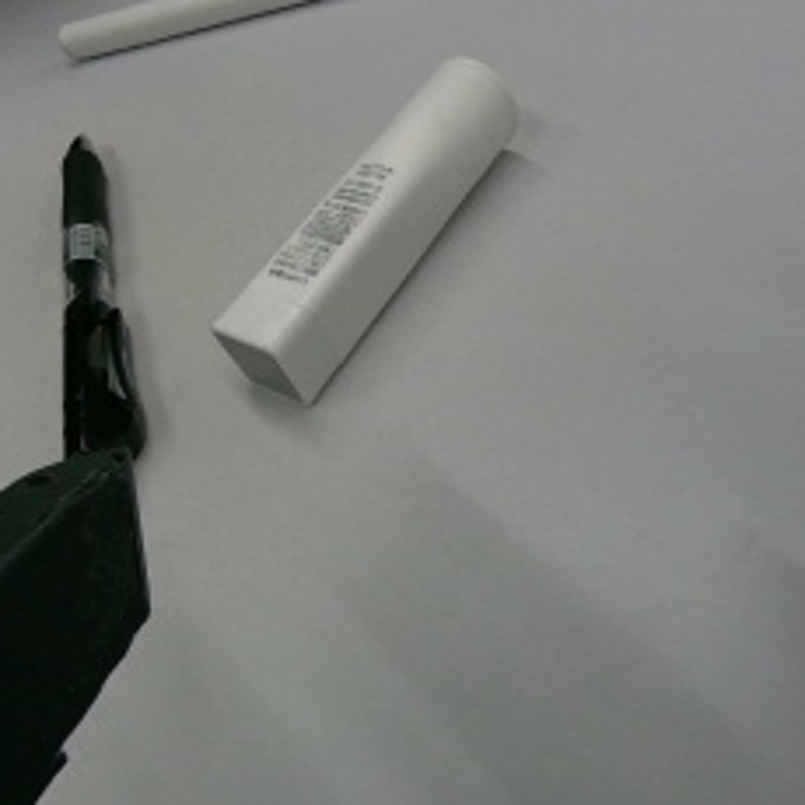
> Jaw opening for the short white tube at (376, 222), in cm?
2.4 cm.
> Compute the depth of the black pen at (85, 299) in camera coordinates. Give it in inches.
7.3 in.
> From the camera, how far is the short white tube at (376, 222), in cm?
15.8 cm.
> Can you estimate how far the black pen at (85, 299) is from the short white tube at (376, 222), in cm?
7.8 cm.
